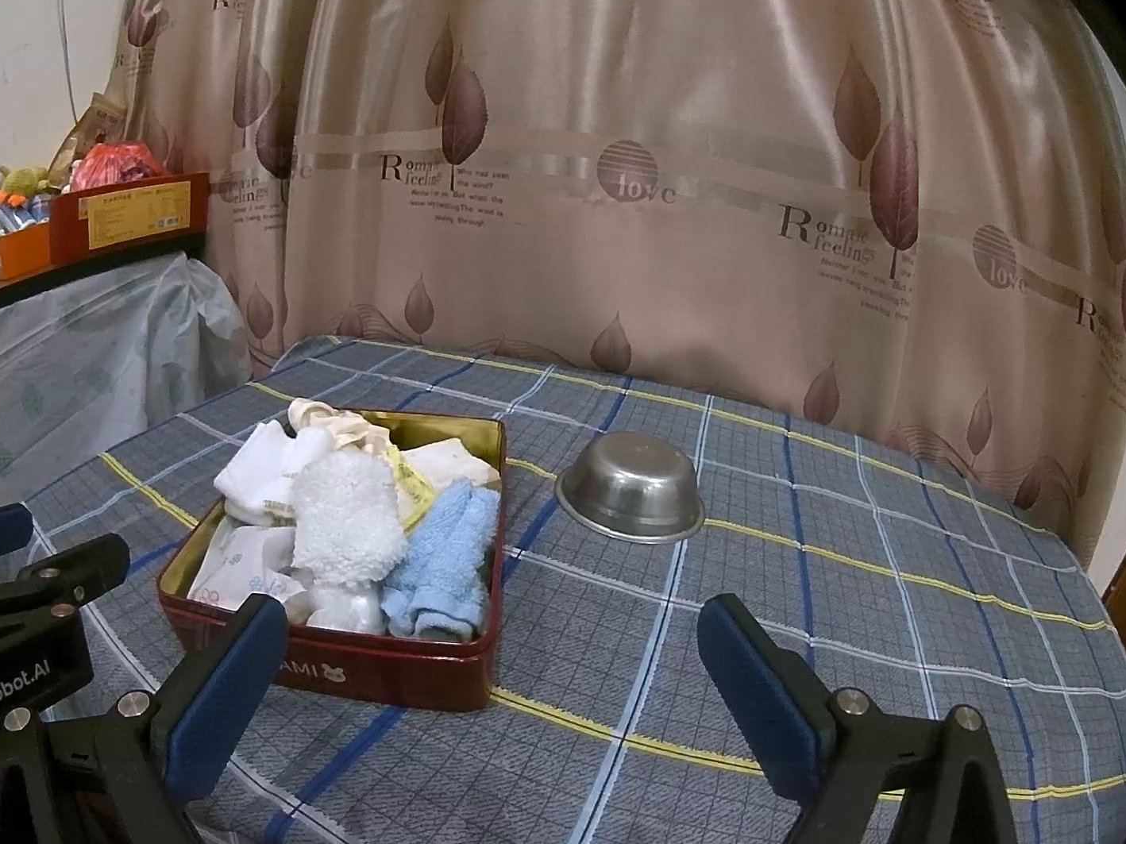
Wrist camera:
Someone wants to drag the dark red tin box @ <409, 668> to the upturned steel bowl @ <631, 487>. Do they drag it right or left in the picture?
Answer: right
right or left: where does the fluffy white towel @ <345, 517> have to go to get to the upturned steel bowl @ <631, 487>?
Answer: right
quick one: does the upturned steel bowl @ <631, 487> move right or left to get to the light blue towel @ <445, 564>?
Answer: left
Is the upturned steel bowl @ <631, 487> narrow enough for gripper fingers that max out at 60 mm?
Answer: no
